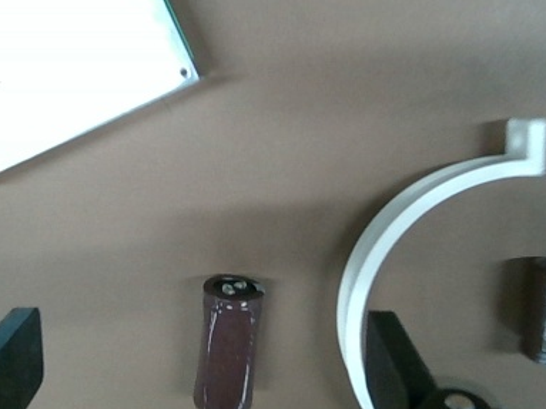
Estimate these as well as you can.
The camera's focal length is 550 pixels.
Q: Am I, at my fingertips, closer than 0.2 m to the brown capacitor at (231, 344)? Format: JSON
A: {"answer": true}
